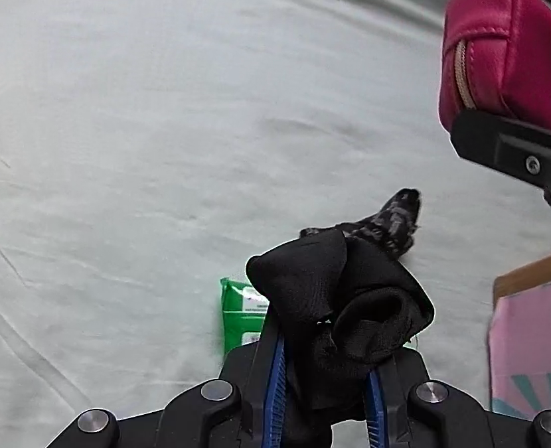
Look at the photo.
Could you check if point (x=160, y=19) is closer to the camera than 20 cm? no
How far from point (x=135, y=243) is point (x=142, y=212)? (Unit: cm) 2.5 cm
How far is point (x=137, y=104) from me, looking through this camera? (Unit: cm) 33.9 cm
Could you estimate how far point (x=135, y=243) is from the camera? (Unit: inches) 11.7 in
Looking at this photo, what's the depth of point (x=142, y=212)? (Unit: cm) 30.8 cm
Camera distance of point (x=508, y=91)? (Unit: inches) 5.2 in
